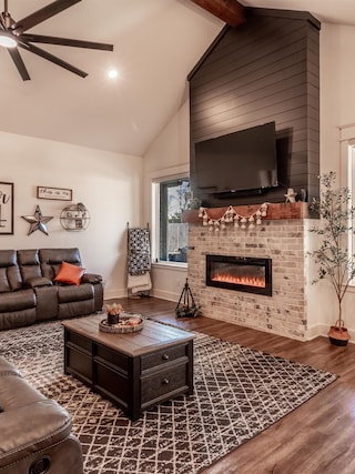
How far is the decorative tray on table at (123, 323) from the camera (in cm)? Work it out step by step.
Edge pixels: (99, 323), (144, 323)
True span ≈ 37.0 cm
Span in the image = 144 - 99 = 45 px
Focal length ≈ 340 px
Depth = focal length * true span / span in the image = 340 * 37.0 / 45 = 279.6 cm
